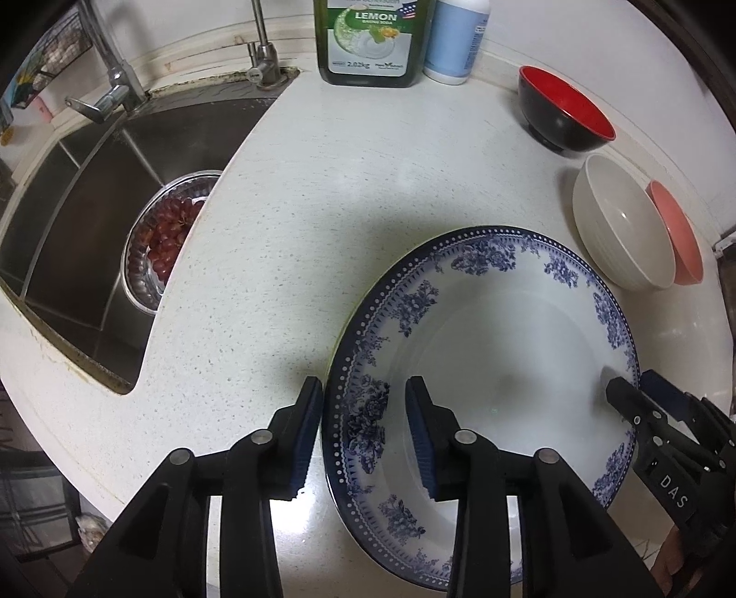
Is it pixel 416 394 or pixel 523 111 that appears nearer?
pixel 416 394

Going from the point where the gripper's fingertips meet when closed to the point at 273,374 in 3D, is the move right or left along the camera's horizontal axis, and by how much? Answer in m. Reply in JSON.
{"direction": "left", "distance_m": 0.048}

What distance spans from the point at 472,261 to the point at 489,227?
2.4 cm

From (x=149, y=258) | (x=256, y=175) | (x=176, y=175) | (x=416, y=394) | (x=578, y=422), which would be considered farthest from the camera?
(x=176, y=175)

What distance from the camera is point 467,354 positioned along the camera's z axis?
13.8cm

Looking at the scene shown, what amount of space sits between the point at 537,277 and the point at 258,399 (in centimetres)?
17.2

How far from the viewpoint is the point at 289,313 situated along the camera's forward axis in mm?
151

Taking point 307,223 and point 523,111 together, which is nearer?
point 307,223

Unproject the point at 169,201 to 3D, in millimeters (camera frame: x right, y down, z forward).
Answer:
(-281, -160, 314)

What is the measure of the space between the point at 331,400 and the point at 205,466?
58mm

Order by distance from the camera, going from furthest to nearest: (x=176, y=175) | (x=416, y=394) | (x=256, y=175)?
(x=176, y=175) → (x=256, y=175) → (x=416, y=394)

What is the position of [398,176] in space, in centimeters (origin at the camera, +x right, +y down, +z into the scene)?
(2.3, -9.5, 18.0)

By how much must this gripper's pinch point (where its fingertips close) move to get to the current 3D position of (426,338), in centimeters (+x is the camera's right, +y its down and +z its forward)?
(3.0, -2.2, 0.4)

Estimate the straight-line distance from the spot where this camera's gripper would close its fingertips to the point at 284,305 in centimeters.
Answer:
6.2

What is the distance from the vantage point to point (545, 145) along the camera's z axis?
0.21 metres

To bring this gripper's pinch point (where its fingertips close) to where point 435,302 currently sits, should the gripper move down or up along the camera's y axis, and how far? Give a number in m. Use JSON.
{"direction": "up", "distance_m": 0.040}

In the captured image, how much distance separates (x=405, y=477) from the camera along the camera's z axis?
115 mm

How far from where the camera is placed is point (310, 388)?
4.09 inches

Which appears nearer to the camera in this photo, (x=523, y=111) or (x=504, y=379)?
(x=504, y=379)

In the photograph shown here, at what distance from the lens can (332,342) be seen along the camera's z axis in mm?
148

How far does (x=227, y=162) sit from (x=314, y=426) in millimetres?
405

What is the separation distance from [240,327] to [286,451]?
0.303ft

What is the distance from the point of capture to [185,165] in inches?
13.71

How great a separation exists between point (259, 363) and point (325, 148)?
15.9cm

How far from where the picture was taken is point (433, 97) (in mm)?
215

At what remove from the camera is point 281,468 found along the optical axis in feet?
0.23

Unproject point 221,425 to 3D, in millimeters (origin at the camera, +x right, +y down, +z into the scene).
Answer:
(-79, 62, 132)
